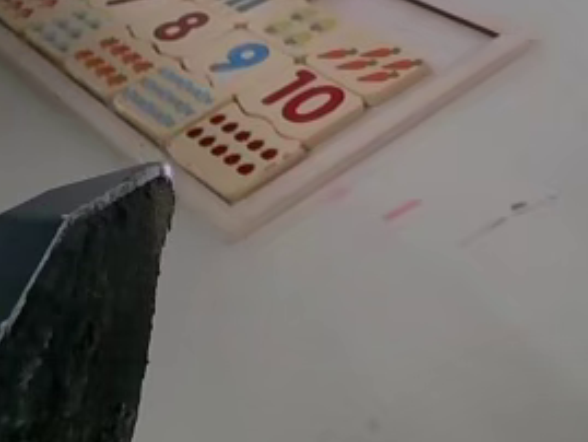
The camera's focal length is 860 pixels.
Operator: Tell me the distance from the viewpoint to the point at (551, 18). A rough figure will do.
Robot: Approx. 28cm.
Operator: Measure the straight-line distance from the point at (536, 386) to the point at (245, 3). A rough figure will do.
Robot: Approx. 20cm.
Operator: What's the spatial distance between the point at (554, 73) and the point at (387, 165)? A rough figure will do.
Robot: Approx. 6cm.
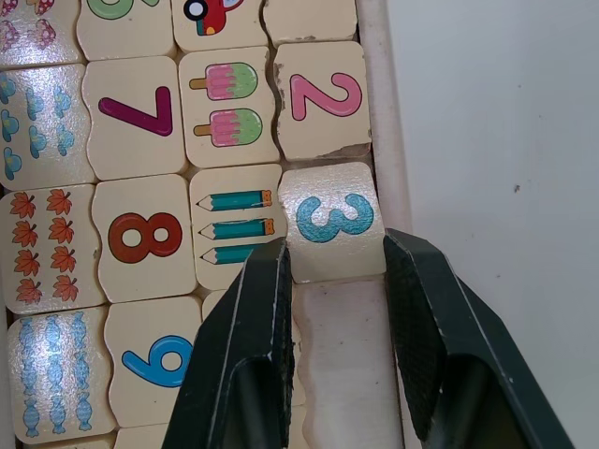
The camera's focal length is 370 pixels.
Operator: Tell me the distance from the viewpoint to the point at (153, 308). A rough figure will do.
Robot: Approx. 11cm.
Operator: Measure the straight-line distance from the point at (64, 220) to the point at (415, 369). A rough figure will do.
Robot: Approx. 10cm.
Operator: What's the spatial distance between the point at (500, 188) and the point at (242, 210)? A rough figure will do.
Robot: Approx. 8cm.
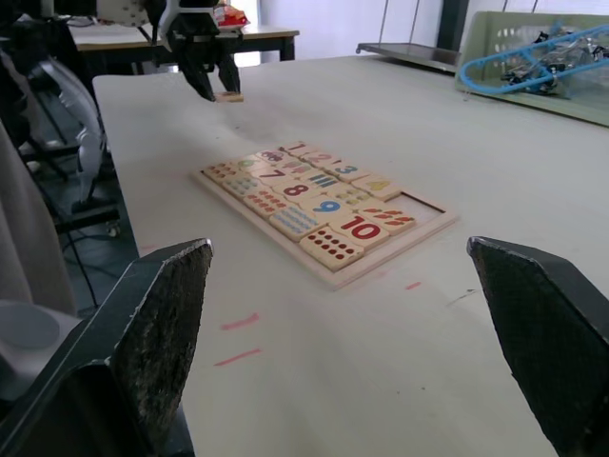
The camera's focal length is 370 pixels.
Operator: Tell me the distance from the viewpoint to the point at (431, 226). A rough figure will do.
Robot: Approx. 26cm.
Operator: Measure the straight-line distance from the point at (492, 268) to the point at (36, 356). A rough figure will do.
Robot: Approx. 41cm.
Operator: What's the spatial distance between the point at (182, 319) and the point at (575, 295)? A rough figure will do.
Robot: Approx. 8cm.
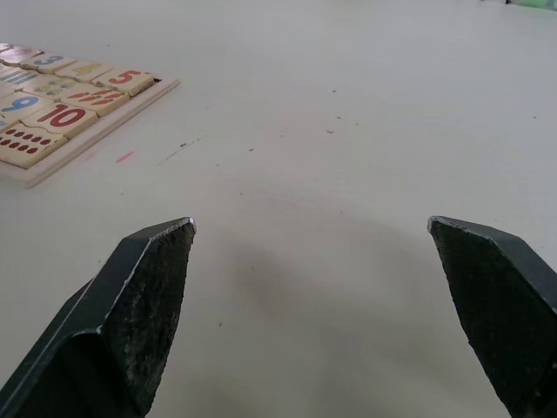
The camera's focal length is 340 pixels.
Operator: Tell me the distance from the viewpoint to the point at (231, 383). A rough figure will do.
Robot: Approx. 9cm.
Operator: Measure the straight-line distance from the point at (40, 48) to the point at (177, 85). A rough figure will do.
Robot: Approx. 15cm.
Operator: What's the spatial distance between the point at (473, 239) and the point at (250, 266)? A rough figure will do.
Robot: Approx. 8cm.
